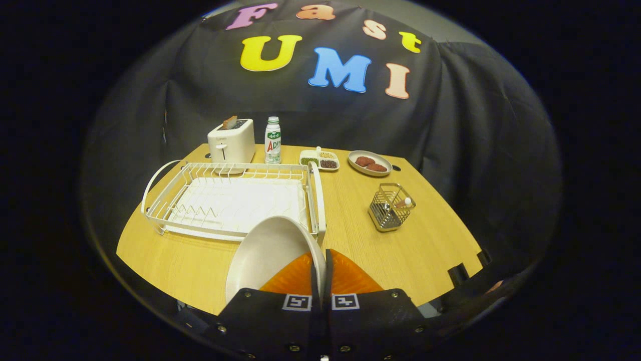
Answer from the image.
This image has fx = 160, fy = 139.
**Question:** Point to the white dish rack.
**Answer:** (226, 200)

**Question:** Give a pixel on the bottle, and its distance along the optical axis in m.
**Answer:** (273, 140), 0.507 meters

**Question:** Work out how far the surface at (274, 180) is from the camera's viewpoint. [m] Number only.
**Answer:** 0.490

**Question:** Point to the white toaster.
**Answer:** (232, 141)

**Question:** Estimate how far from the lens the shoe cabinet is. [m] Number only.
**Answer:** Not visible.

